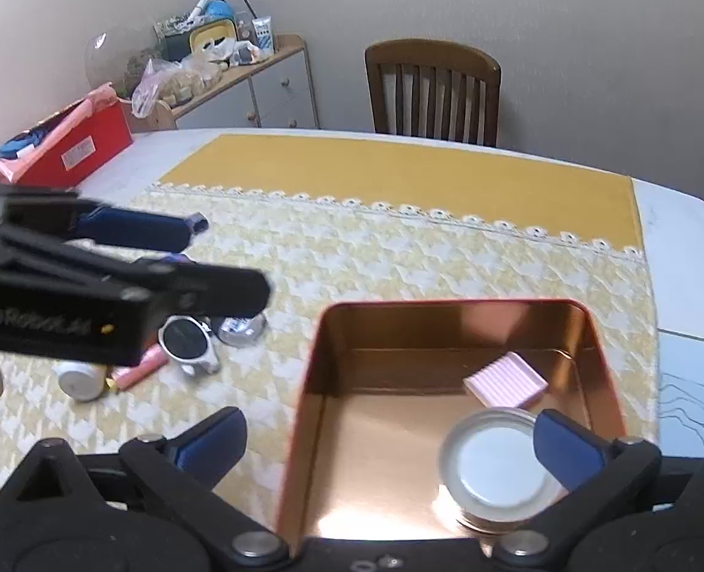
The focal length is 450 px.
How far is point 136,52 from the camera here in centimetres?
100.4

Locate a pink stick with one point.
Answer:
[143,373]

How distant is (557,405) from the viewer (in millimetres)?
284

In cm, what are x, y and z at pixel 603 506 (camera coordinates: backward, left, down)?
(-6.0, -4.1, 3.6)

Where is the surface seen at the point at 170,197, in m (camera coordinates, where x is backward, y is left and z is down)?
(-0.618, 0.266, -0.129)

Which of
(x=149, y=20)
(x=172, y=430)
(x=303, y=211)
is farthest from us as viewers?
(x=149, y=20)

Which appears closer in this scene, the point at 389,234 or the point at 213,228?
the point at 389,234

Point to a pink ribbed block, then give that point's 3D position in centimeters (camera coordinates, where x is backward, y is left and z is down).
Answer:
(504, 379), at (-29.8, -10.5, 6.5)

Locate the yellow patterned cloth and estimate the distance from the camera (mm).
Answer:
[433, 257], 430 mm

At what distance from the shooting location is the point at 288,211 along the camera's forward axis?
532mm

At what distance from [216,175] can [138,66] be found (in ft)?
2.126

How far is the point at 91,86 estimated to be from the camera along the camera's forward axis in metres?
0.915

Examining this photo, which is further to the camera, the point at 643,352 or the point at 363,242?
the point at 363,242

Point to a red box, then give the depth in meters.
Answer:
(70,147), 0.721 meters

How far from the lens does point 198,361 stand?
13.65 inches

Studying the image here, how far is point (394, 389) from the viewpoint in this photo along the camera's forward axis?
0.314 metres

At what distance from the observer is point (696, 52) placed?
0.796m

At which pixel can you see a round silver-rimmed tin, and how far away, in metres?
(497, 468), 0.236 metres

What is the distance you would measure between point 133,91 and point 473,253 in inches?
38.52

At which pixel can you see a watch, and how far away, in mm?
(189, 346), 354 mm

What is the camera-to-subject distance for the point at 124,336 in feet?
0.395

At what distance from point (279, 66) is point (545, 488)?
1.255 meters

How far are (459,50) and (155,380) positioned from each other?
3.373ft
